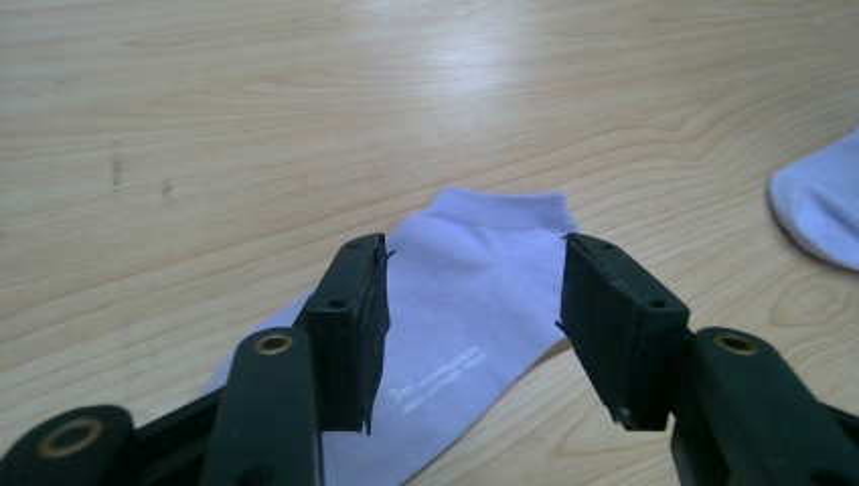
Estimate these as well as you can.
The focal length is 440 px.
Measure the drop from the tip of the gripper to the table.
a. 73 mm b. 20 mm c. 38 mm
a
